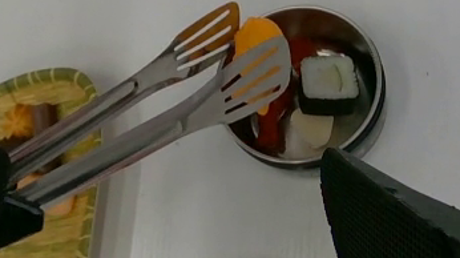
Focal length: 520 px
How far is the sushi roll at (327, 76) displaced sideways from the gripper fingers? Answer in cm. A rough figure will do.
right by 12 cm
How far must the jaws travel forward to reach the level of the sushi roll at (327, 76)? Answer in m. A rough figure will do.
0.17 m
